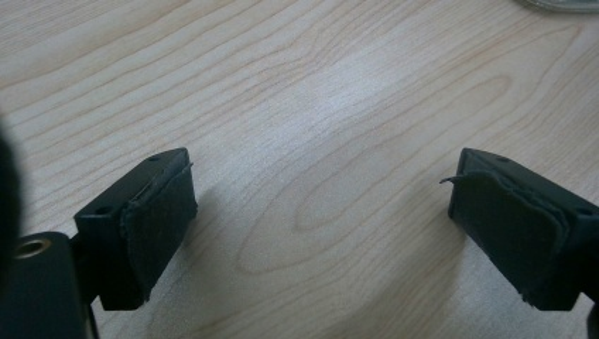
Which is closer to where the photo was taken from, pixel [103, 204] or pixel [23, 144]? Pixel [103, 204]
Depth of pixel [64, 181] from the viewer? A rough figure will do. 10 centimetres
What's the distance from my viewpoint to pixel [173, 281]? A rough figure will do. 9 centimetres
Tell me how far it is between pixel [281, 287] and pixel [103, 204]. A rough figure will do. 5 centimetres
